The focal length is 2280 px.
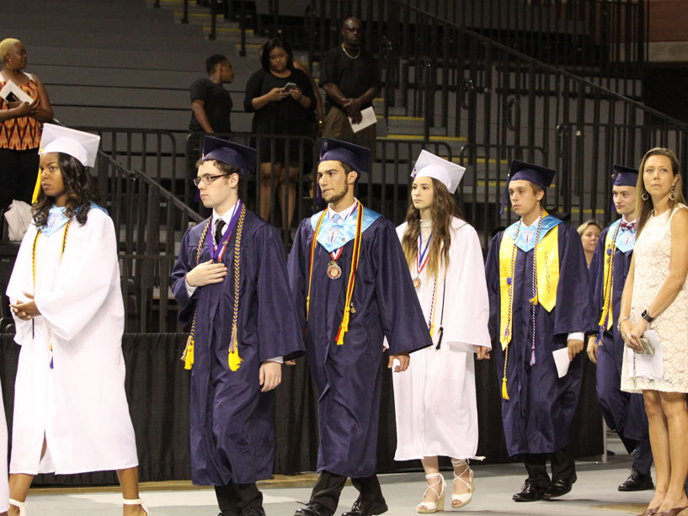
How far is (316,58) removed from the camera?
27583mm

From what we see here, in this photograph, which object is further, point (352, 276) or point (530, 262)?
point (530, 262)

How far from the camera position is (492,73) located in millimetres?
27880

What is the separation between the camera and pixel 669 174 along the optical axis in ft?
38.9

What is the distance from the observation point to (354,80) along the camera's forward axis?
2228 centimetres

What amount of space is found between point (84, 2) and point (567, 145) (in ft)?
27.6

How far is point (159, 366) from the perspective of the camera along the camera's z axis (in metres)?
14.9

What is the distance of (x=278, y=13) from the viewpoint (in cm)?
2841

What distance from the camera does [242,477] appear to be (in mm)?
10572

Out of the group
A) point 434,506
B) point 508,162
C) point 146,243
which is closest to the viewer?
point 434,506

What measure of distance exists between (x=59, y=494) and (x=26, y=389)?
11.5 ft

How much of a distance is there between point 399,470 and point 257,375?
5.76 m

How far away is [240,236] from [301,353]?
0.65 m

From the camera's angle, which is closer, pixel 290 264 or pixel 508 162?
pixel 290 264

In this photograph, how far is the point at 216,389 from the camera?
1076 centimetres

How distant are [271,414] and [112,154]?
869 centimetres

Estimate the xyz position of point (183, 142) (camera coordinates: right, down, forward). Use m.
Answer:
(-1.66, -1.19, 23.53)

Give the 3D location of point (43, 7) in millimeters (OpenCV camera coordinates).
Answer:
(-3761, -3139, 28504)

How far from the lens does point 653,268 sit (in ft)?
38.7

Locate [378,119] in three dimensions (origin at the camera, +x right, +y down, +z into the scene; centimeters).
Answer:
(39, -155, 2561)

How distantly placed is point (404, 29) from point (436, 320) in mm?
12796

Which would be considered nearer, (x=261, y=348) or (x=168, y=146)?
(x=261, y=348)

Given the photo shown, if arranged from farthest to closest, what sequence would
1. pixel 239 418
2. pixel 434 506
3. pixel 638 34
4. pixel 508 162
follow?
1. pixel 638 34
2. pixel 508 162
3. pixel 434 506
4. pixel 239 418
